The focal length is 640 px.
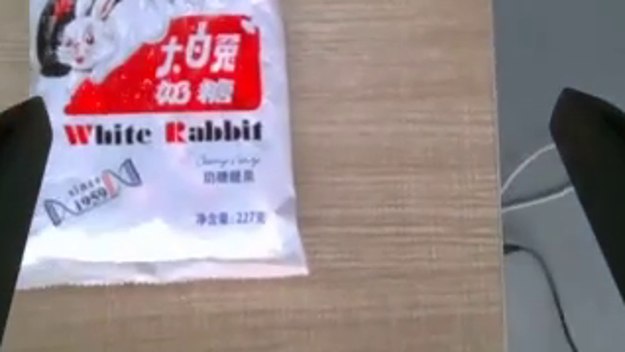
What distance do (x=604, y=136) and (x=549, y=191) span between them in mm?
1021

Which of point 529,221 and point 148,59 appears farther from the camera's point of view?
point 529,221

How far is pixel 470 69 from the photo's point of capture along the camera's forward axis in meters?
0.322

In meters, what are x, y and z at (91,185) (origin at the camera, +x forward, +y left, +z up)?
(0.286, 0.101, -0.005)

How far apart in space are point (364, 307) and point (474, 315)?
5.2 cm

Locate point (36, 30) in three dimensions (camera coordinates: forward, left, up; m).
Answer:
(0.283, 0.127, 0.067)

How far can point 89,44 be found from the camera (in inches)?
11.06

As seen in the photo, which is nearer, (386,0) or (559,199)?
(386,0)

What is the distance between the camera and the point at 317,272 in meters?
0.315

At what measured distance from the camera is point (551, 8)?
100.7 cm

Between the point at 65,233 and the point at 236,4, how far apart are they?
0.429 feet

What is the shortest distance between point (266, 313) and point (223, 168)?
7.6 cm

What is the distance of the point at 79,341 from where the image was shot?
1.021 feet

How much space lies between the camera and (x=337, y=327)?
12.36 inches

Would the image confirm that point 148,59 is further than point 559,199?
No

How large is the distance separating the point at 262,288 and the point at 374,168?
0.261 feet

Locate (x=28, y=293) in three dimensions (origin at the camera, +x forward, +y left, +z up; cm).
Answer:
(31.2, 14.2, -5.9)

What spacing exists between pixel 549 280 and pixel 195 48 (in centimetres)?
93.0

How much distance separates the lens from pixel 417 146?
319mm

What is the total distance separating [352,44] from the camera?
0.321 m

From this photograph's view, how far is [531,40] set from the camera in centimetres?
100.6
